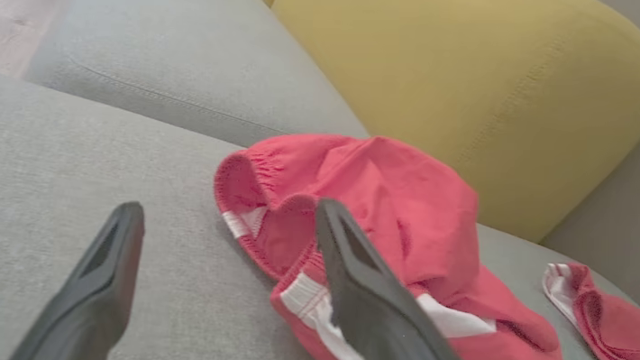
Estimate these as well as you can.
Give the depth of the spot at pixel [444, 298] relative to the camera. Use m. Format: JSON
Answer: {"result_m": 0.287}
Kindly provide the distance between the spot at pixel [204, 105] and the spot at pixel [375, 201]. Use m. Format: JSON
Answer: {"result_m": 0.361}
How far away does the spot at pixel [333, 63] sit from the point where this was shot (m)? Format: JSON
Answer: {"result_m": 1.080}
Find which of the spot at pixel [204, 105] and the spot at pixel [407, 304] lies farther from the camera. Format: JSON
Answer: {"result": "spot at pixel [204, 105]"}
Guess how far the spot at pixel [251, 279] is from the lens. Use m. Format: JSON
Answer: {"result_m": 0.275}
For the spot at pixel [375, 201] and the spot at pixel [423, 65], whose distance to the camera is larger? Format: JSON
Answer: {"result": "spot at pixel [423, 65]"}
In the actual world, the spot at pixel [423, 65] is how far from the spot at pixel [333, 63] (m)? Format: JSON
Answer: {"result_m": 0.306}
